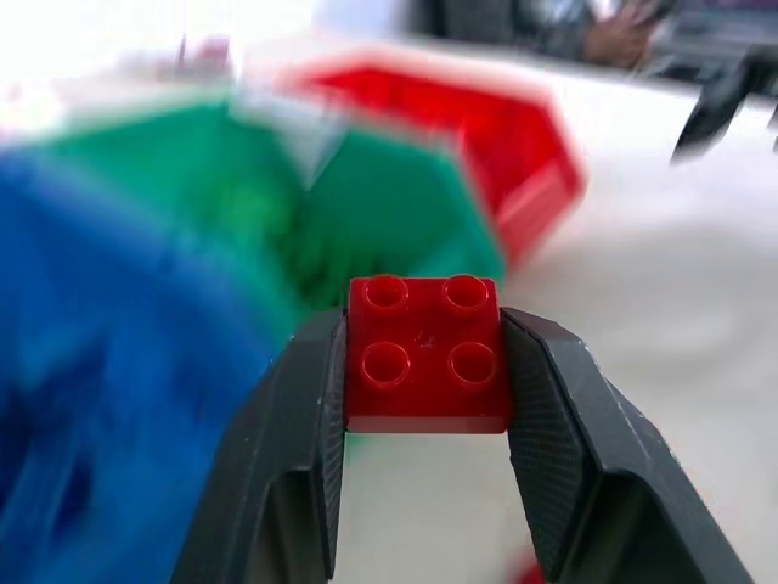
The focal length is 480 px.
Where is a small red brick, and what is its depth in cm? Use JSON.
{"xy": [426, 352], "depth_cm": 9.7}
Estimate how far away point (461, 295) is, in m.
0.10
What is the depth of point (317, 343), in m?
0.08
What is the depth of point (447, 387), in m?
0.09
